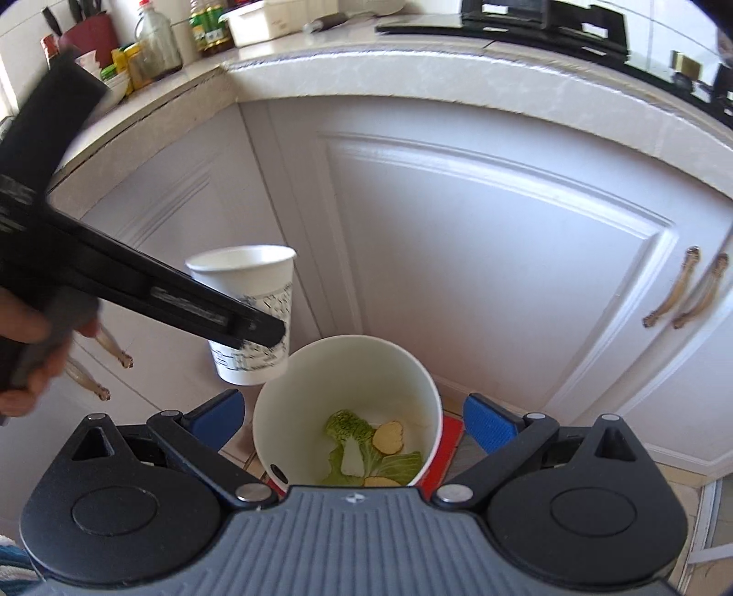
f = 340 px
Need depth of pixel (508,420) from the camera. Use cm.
Pixel (508,420) sits about 9.3 centimetres away.

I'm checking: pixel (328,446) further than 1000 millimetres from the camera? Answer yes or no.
no

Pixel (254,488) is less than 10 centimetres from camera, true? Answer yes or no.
yes

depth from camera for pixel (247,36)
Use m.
Estimated at 0.405 metres.

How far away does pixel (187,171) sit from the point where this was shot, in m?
Close to 0.385 metres.

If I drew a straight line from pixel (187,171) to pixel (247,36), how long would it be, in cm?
27.7 centimetres

